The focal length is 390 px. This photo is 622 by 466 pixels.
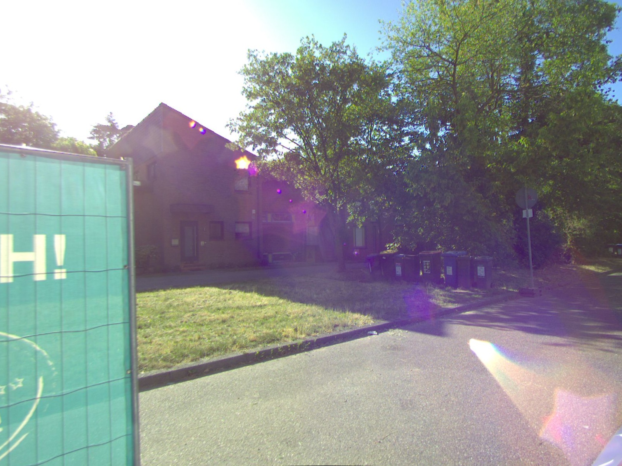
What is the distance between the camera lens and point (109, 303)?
31.2 ft

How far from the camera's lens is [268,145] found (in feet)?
48.2

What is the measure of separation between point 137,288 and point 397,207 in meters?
9.15

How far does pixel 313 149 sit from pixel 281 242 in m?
11.7

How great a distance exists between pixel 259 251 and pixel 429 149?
54.0 feet

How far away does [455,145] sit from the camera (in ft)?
32.3

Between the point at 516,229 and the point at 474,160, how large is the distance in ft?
12.1

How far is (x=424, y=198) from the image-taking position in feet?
35.3

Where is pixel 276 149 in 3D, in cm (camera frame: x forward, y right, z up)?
(1544, -135, 320)

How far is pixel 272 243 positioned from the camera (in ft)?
89.4

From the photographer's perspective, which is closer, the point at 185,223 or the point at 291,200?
the point at 185,223

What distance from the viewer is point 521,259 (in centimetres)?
1606

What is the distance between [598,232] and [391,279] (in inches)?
489

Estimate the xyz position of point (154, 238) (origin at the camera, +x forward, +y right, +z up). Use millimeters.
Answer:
(21875, -8654, -286)

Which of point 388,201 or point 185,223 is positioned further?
point 185,223

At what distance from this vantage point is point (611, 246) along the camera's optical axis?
2092cm

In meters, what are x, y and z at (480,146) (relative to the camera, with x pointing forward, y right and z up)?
(10.62, 4.78, 2.35)

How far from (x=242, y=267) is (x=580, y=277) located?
15334mm

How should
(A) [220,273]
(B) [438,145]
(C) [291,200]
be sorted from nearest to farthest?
(B) [438,145]
(A) [220,273]
(C) [291,200]

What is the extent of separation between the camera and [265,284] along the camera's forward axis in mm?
13108

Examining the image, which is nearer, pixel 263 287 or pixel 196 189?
pixel 263 287

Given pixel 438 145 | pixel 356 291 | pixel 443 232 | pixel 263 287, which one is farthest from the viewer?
pixel 443 232

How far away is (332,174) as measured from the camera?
16800mm
